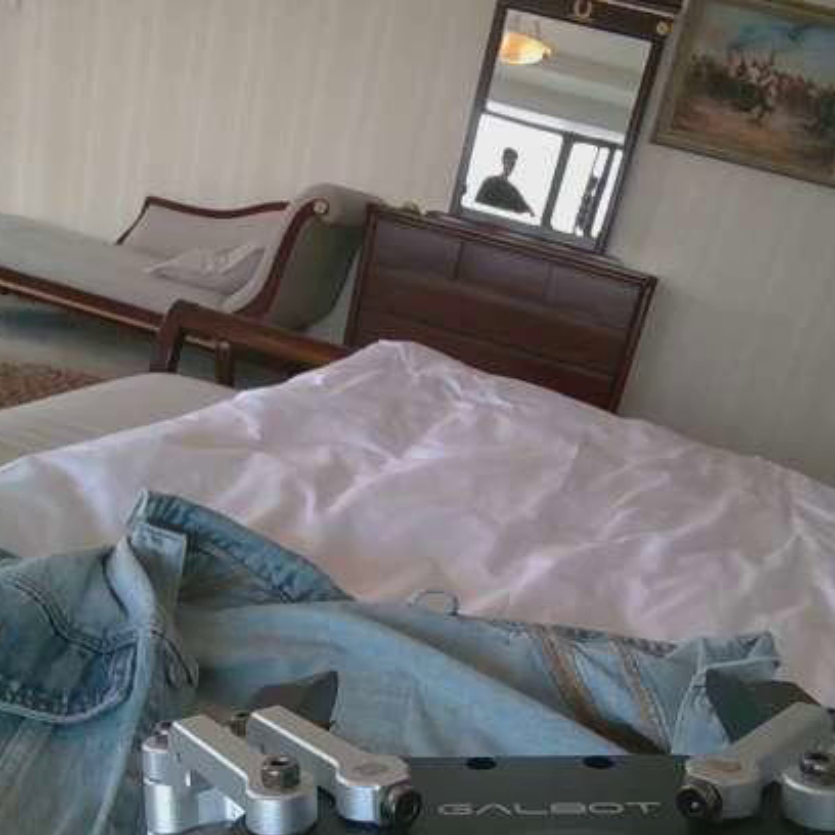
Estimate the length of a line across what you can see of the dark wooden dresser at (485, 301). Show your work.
Physical span ≈ 112.6 cm
Edge pixels: (359, 271), (638, 339)
Span in pixels = √((638 - 359)² + (339 - 271)²) = 287 px
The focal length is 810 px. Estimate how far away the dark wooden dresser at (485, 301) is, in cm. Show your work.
Depth = focal length × physical span / span in pixels = 810 × 112.6 / 287 = 317.8 cm
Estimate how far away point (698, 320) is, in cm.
348.4
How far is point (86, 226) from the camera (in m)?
3.81
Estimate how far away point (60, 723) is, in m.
0.41
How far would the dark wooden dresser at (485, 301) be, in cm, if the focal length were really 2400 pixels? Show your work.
Depth = focal length × physical span / span in pixels = 2400 × 112.6 / 287 = 941.6 cm
